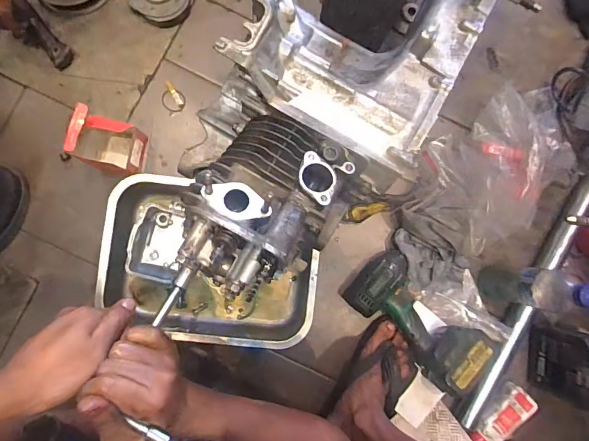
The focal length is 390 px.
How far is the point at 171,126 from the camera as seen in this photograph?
722 millimetres

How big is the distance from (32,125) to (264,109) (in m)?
0.531

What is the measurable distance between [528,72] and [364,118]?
635mm

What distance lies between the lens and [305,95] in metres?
0.380

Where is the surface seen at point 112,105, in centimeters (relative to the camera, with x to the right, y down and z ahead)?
(-33.4, -21.2, 71.1)

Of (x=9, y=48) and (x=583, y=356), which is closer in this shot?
(x=583, y=356)

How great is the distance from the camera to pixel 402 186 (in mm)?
759

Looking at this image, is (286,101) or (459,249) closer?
(286,101)

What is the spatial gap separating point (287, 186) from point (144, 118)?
47.3cm

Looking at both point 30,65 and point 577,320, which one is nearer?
point 30,65

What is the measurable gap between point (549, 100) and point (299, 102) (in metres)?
0.670

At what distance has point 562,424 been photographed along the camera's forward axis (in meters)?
0.782

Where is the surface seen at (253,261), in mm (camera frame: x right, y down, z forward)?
(-35, 35, 331)

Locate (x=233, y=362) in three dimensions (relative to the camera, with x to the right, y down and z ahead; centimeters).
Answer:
(-11.1, 26.0, 70.7)

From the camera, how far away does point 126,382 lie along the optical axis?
32.1cm

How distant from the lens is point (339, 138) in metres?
0.377

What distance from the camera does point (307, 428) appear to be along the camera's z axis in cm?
47.3

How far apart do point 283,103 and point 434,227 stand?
0.409 meters

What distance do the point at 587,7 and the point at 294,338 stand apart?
88.0 centimetres

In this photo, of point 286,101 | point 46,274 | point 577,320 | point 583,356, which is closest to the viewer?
point 286,101

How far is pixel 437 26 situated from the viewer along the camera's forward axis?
39.5 centimetres

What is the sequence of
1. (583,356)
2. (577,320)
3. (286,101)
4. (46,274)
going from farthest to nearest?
(577,320), (46,274), (583,356), (286,101)

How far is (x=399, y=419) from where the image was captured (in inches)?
28.06
